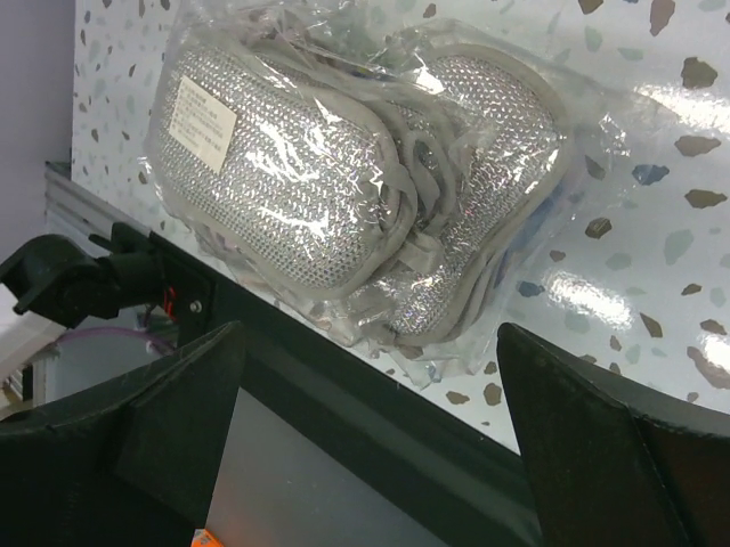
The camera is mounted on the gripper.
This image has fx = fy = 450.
Say the depth of the point at (178, 337). Approx. 54.4 centimeters.
How far would I have to move to get from the point at (162, 352) to the point at (178, 337) in a straight line? Approx. 4.5 centimeters.
The point at (680, 100) vs the point at (162, 352), which is nearer the lens? The point at (680, 100).
I'd like the distance from the camera to the point at (22, 504). Approx. 5.8 centimeters.
Say the depth of the point at (227, 228). Approx. 22.0 centimeters.
